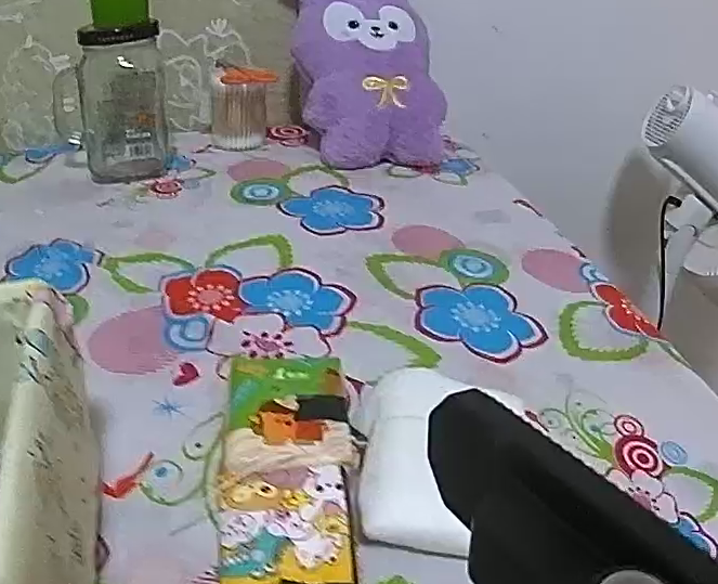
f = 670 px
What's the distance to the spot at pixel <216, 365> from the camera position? Roughly 13.7 in from the viewpoint.
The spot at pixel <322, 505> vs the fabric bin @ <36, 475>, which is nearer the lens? The fabric bin @ <36, 475>, it seems.
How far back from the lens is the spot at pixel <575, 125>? Approximately 32.3 in.
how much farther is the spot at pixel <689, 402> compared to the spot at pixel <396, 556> Roughly 3.9 in farther from the camera.
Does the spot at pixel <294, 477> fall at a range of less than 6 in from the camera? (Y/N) N
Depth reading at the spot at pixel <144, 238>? 18.4 in or so.
